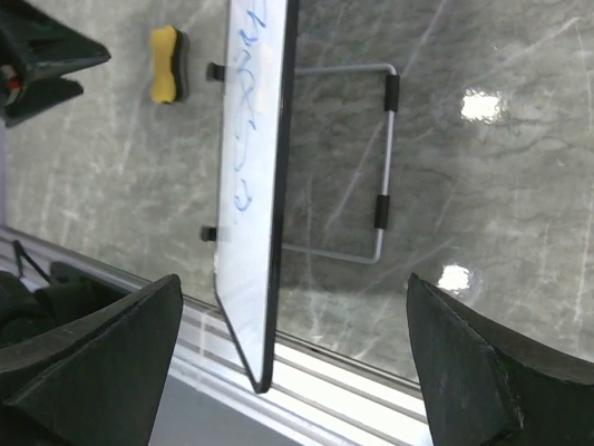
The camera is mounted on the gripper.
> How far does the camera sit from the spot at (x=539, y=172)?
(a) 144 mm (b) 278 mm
(b) 278 mm
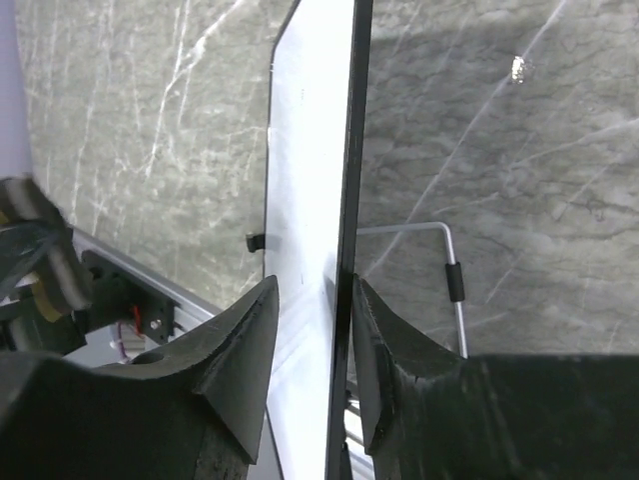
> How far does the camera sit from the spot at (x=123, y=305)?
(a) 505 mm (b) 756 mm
(a) 505 mm
